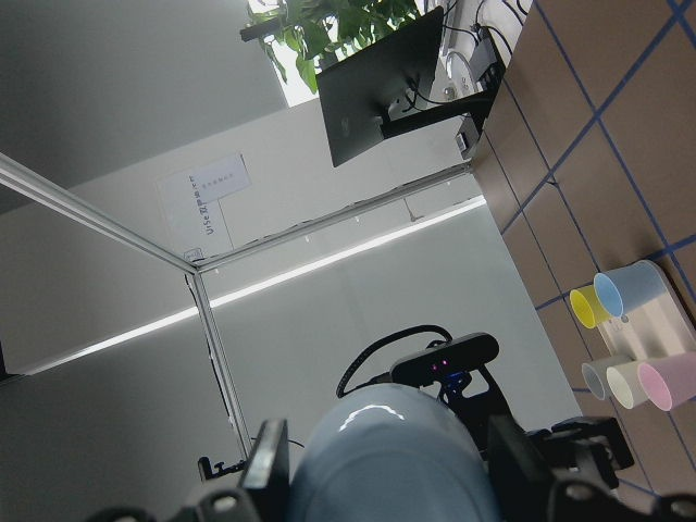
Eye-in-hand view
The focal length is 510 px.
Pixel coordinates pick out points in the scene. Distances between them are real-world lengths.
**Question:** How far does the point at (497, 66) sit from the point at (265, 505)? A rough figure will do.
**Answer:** 52 in

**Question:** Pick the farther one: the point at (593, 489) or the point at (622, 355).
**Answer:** the point at (622, 355)

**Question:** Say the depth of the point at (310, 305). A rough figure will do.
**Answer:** 102 in

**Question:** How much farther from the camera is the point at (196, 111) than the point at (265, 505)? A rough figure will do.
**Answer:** 113 in

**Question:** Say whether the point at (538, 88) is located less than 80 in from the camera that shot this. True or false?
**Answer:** true

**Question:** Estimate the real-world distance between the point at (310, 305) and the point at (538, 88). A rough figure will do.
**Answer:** 72 in

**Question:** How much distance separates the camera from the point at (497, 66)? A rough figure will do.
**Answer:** 50 in

